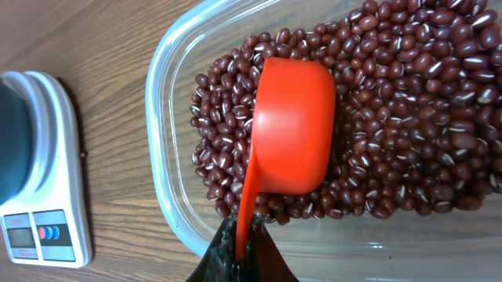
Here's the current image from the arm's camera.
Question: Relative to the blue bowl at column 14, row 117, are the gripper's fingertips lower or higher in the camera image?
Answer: Lower.

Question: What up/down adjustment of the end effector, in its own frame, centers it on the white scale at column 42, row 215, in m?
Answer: Down: 0.115 meters.

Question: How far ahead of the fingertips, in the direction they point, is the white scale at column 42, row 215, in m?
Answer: 0.140 meters.

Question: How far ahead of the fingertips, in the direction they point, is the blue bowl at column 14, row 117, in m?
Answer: 0.143 meters.

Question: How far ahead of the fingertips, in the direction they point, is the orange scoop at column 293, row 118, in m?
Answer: 0.014 meters.

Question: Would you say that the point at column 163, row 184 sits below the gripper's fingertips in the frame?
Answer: No.

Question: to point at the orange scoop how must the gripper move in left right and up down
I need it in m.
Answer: Right: 0.016 meters / up: 0.040 meters.

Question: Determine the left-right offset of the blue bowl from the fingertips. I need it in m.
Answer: Left: 0.213 meters.

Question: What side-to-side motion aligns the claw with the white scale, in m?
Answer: Left: 0.223 meters.

